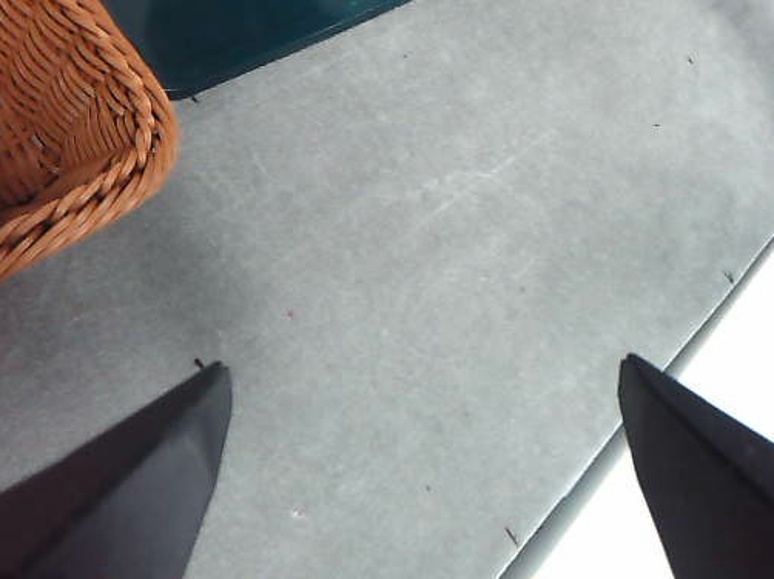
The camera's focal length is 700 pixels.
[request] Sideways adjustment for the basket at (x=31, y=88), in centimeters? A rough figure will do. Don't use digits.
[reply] Left fifteen centimetres
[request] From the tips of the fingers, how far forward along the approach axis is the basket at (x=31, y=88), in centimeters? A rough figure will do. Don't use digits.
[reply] Seventeen centimetres
